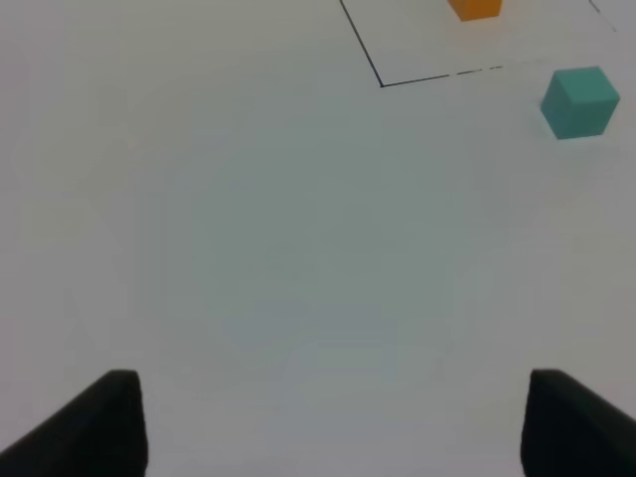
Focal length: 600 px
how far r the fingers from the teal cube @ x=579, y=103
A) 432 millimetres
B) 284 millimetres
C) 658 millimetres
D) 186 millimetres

A)

